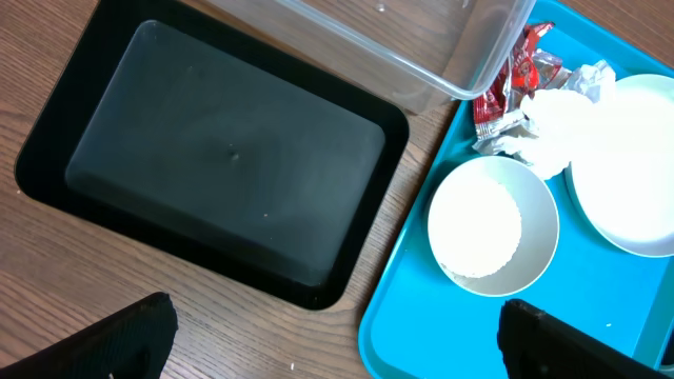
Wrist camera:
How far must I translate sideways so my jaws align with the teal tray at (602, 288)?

Right: 277 mm

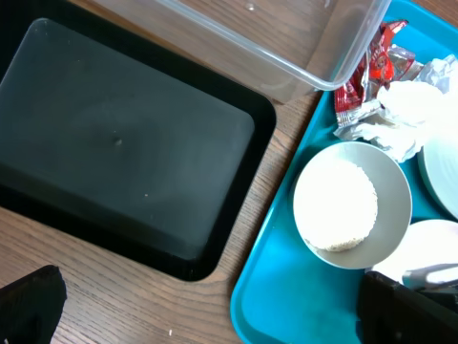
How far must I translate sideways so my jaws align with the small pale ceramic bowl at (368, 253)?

Right: 157 mm

